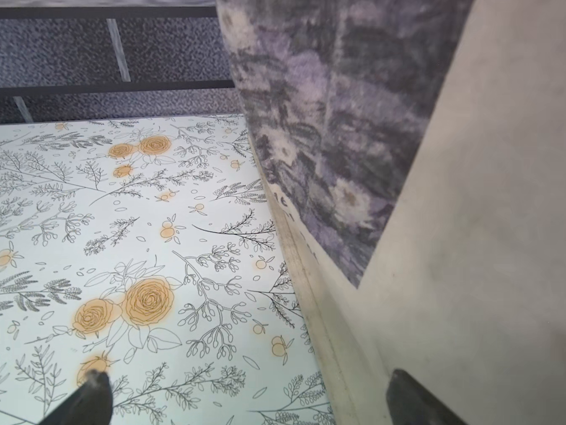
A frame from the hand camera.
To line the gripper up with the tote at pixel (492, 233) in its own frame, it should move 67 mm right and 52 mm up.
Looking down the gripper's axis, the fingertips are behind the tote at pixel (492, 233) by 6 mm.
